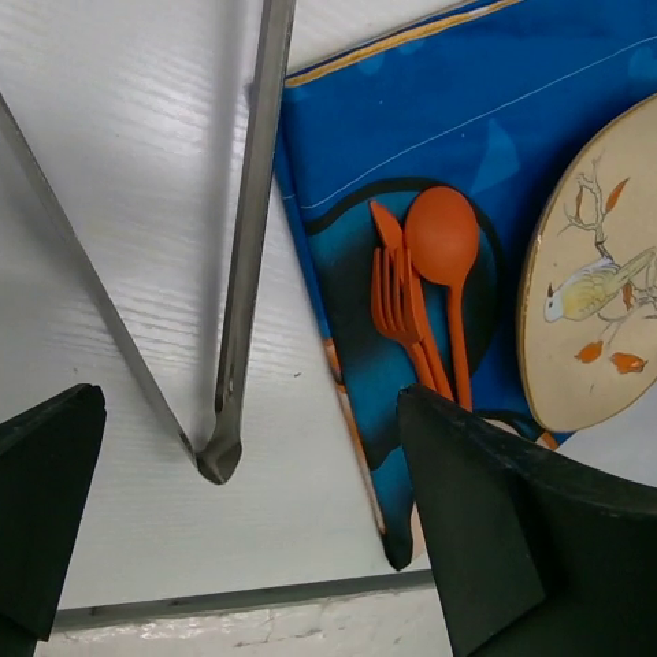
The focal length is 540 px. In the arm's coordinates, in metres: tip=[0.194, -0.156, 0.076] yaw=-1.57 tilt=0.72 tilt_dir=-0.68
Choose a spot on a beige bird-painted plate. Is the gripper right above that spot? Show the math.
Beige bird-painted plate: pixel (612, 293)
Where the gripper would land: (168, 324)
Gap right in the image ≈ 0.281 m
Gap up in the image ≈ -0.024 m (as if seen from straight overhead; perspective puts the point's pixel above the landing spot)
Image right, in the arm's axes = (cos(yaw), sin(yaw)) = (cos(-1.57), sin(-1.57)) = (0.001, -1.000)
Image up, in the arm's axes = (-sin(yaw), cos(yaw)) = (1.000, 0.001)
Move = gap right × image right + gap up × image up = 0.281 × (0.001, -1.000) + (-0.024) × (1.000, 0.001) = (-0.024, -0.281) m
Target = tip + move = (0.194, -0.156) + (-0.024, -0.281) = (0.170, -0.437) m
Length of the move = √((-0.024)² + (-0.281)²) = 0.282 m
Lined up (within 0.02 m)? 0.282 ≥ 0.02, so no
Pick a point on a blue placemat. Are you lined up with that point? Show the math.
Blue placemat: pixel (481, 99)
Where the gripper would land: (168, 324)
Gap right in the image ≈ 0.145 m
Gap up in the image ≈ 0.083 m
Image right, in the arm's axes = (cos(yaw), sin(yaw)) = (cos(-1.57), sin(-1.57)) = (0.001, -1.000)
Image up, in the arm's axes = (-sin(yaw), cos(yaw)) = (1.000, 0.001)
Move = gap right × image right + gap up × image up = 0.145 × (0.001, -1.000) + 0.083 × (1.000, 0.001) = (0.083, -0.145) m
Target = tip + move = (0.194, -0.156) + (0.083, -0.145) = (0.277, -0.301) m
Length of the move = √(0.083² + (-0.145)²) = 0.167 m
Lined up (within 0.02 m)? 0.167 ≥ 0.02, so no
